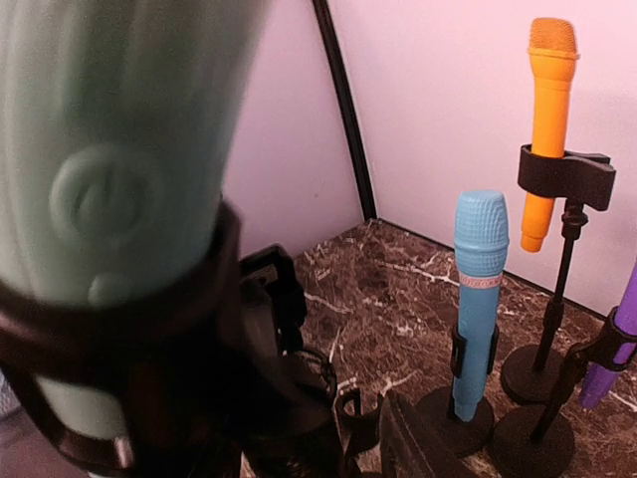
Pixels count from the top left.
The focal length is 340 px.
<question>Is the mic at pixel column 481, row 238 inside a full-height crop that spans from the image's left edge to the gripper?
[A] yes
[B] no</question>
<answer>[B] no</answer>
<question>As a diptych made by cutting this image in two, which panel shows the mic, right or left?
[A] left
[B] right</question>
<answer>[B] right</answer>
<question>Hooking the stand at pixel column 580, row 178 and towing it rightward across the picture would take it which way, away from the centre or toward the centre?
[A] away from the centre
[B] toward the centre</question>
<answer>[A] away from the centre</answer>
